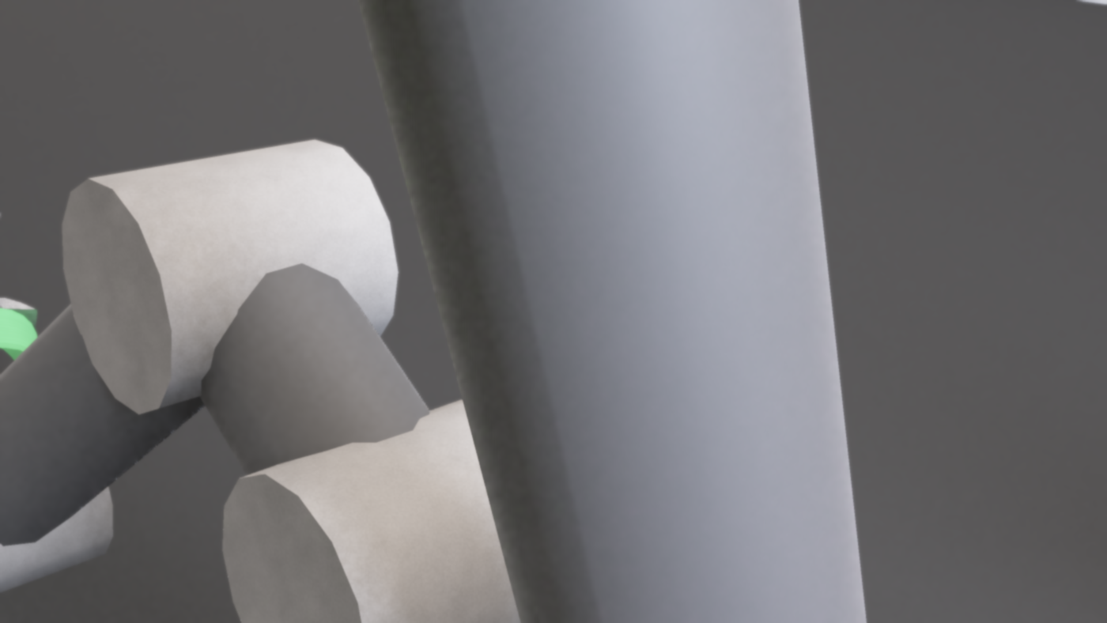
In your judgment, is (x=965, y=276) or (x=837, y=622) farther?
(x=965, y=276)

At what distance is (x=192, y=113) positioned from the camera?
2.06 m

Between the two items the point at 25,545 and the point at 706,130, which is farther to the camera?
the point at 25,545

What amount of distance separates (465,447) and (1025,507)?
537 mm

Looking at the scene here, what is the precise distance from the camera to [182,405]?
0.50 meters

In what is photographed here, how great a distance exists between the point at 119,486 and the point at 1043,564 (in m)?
0.59

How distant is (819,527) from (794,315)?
0.05 m

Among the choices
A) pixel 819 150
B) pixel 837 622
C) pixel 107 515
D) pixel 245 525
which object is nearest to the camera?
pixel 837 622

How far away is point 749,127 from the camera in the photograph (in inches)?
8.67

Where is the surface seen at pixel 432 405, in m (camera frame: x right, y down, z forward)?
(-0.093, 0.073, 0.983)

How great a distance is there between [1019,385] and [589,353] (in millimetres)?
872

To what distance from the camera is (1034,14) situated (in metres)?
3.29

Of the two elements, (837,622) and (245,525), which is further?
(245,525)

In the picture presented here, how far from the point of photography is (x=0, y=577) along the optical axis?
0.57 metres

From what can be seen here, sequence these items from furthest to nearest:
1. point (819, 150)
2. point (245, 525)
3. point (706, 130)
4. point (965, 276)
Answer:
point (819, 150) → point (965, 276) → point (245, 525) → point (706, 130)

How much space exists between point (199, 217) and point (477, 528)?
0.14 metres

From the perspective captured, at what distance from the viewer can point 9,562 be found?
1.870 feet

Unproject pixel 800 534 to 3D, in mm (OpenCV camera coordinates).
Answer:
(50, 45, 258)

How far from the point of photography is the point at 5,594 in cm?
73.4

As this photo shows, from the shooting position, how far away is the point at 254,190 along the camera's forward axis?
45.6 centimetres

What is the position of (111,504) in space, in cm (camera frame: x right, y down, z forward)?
(-20.6, 9.0, 59.4)

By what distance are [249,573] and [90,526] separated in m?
0.20

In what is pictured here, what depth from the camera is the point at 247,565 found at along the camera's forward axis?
16.68 inches
